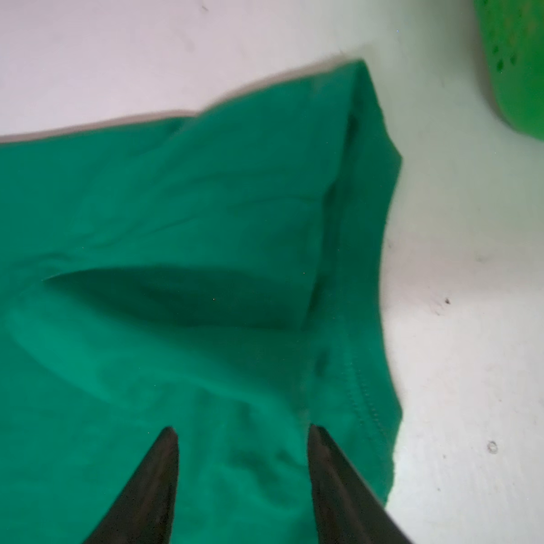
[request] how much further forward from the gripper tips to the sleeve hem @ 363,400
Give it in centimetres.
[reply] 5.2
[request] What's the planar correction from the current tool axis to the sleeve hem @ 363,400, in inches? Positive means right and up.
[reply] [+2.6, -1.7]
